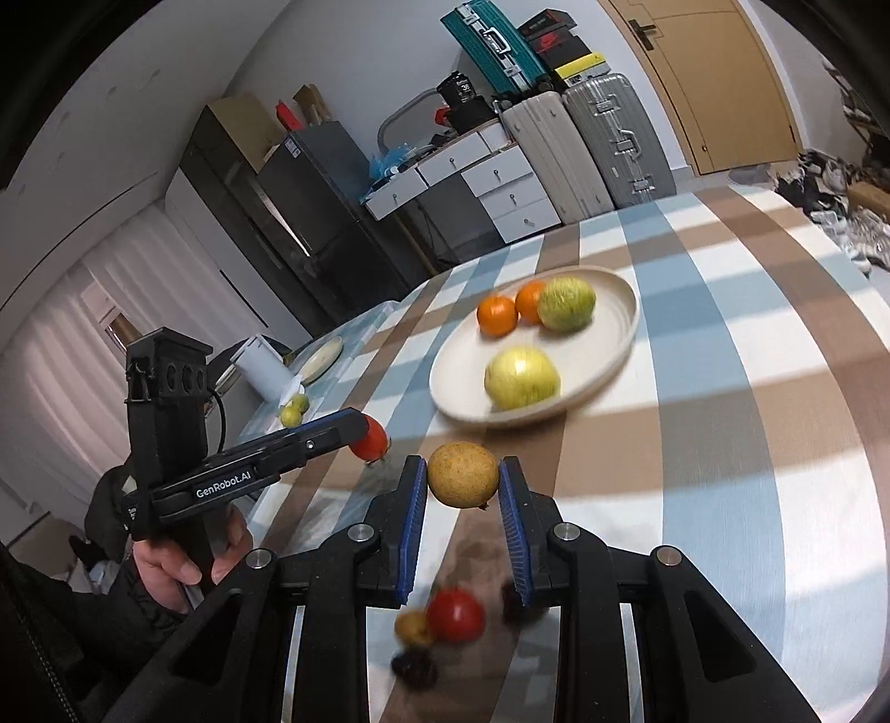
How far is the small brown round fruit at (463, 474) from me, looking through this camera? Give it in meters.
around 0.115 meters
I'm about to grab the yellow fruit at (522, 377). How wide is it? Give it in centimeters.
around 5.1 centimeters
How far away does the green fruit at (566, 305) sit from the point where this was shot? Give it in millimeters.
around 274 millimeters
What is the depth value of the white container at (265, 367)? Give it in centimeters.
around 110.4 centimeters
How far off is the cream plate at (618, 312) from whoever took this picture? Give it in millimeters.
around 276 millimeters
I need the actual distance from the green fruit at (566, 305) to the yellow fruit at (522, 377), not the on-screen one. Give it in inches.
around 3.6 inches
